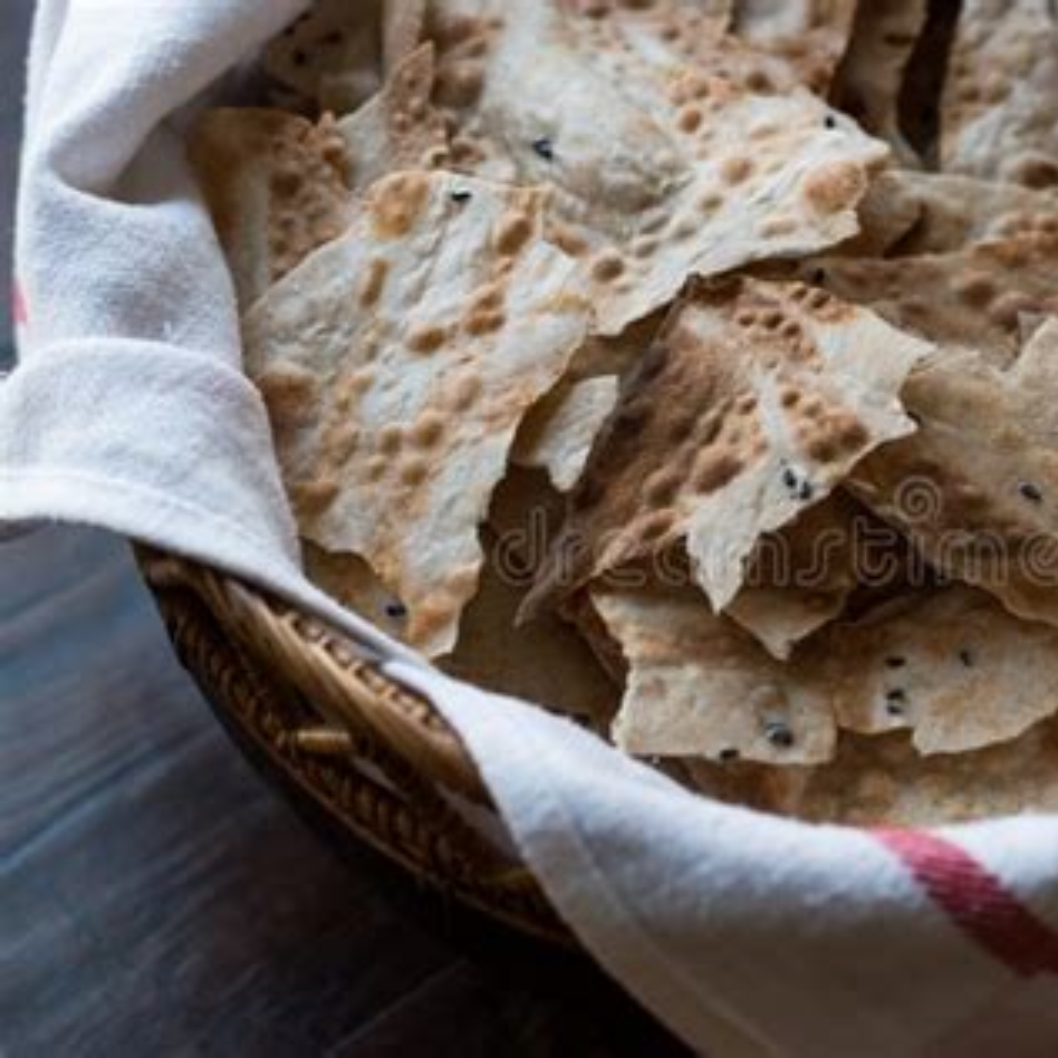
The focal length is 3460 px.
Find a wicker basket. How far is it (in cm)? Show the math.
Position in the image: (346, 744)
Opposite edges: (138, 550), (570, 942)
Size in pixels = √((570 - 138)² + (942 - 550)²) = 583 px
True size ≈ 8.0 cm
Distance from the camera = focal length × true size / size in pixels = 3460 × 8.0 / 583 = 47.5 cm
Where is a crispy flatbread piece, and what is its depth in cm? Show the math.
Position in the image: (413, 380)
Opposite edges: (410, 641), (453, 175)
Size in pixels = √((453 - 410)² + (641 - 175)²) = 468 px
True size ≈ 7.2 cm
Distance from the camera = focal length × true size / size in pixels = 3460 × 7.2 / 468 = 53.2 cm
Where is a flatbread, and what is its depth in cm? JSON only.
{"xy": [962, 674], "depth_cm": 50.2}
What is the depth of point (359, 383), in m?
0.53
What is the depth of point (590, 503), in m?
0.52
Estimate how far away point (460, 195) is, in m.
0.54
